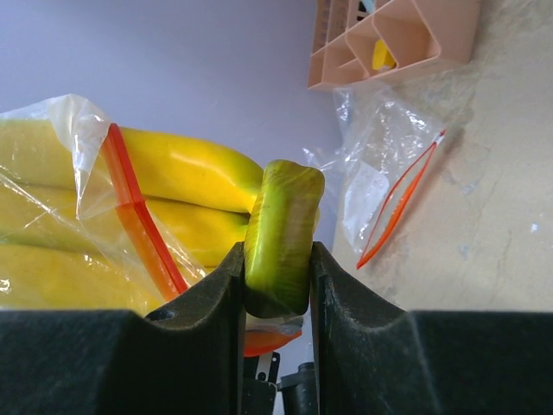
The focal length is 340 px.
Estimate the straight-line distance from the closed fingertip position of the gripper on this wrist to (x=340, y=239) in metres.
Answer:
0.54

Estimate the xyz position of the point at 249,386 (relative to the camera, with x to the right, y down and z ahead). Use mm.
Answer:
(-22, 115, 224)

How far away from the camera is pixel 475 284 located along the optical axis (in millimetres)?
359

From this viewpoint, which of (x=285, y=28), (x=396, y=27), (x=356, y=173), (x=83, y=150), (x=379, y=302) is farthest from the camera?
(x=285, y=28)

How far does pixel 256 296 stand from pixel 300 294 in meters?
0.01

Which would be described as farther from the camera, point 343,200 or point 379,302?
point 343,200

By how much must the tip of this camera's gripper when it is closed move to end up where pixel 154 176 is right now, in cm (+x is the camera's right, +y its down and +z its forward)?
(-6.3, -3.3, 1.9)

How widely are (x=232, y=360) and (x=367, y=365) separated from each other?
43 millimetres

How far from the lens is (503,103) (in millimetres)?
339

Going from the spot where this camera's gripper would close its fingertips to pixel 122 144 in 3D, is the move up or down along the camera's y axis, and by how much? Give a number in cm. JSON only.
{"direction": "up", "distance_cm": 4.8}

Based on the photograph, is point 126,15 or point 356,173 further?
point 126,15

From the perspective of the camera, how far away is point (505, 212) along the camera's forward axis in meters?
0.33

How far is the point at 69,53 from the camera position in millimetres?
567

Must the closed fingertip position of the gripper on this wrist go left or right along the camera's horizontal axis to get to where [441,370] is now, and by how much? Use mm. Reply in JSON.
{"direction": "right", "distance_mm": 16}

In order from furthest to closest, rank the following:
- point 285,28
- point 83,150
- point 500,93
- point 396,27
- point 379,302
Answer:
point 285,28 > point 396,27 > point 500,93 > point 83,150 > point 379,302

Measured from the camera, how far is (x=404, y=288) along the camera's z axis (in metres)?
0.47

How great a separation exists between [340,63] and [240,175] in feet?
1.65

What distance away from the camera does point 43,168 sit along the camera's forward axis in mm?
161

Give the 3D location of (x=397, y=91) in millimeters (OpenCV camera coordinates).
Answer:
(172, -180, 502)

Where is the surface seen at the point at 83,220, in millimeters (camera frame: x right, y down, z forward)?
(-94, 4, 159)

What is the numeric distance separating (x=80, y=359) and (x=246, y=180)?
132 mm

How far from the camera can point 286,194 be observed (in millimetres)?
117

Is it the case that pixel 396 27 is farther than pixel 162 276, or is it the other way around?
pixel 396 27

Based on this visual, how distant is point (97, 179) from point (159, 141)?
0.04 metres

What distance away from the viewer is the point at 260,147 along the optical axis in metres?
0.68

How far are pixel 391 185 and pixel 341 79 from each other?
22.9 centimetres

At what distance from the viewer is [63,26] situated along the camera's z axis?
0.56m
